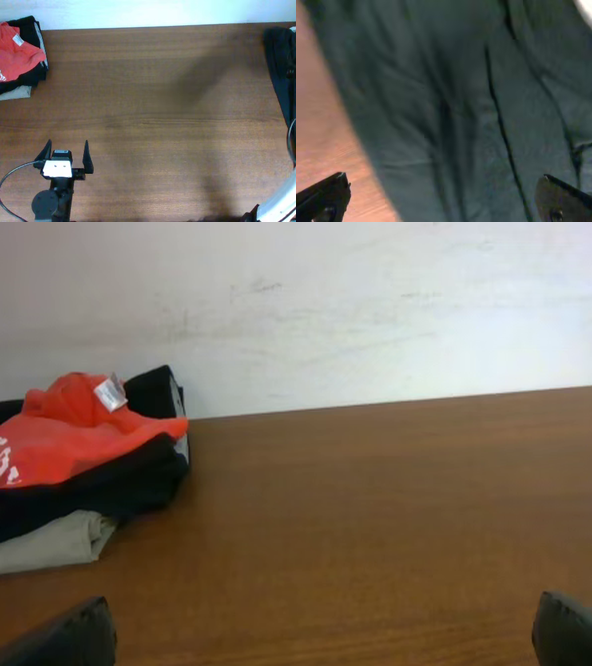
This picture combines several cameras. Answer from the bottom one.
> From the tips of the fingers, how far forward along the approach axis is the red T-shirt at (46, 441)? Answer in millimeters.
about 304 mm
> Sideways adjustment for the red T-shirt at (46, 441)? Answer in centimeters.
26.8 cm left
